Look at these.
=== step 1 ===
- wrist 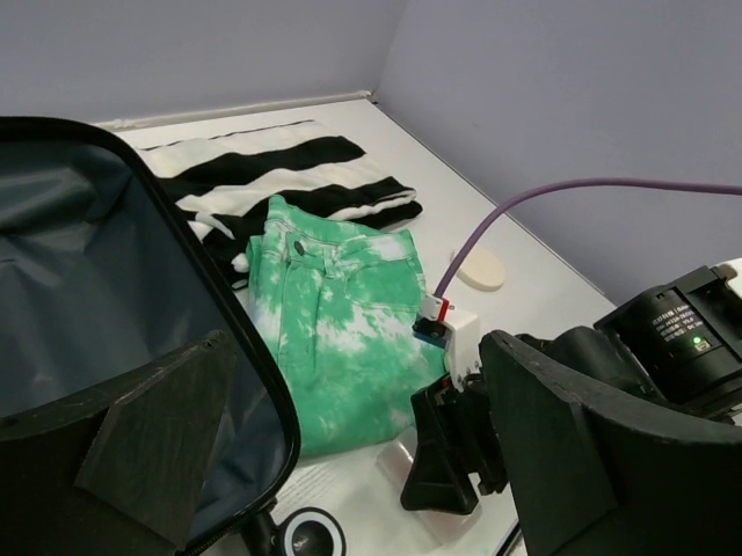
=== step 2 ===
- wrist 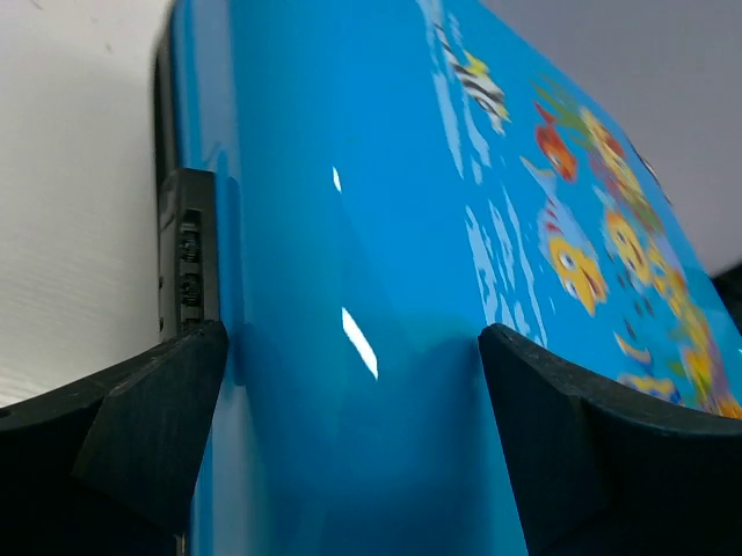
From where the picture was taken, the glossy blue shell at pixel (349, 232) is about 13.5 cm away.
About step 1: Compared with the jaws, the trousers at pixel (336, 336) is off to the left.
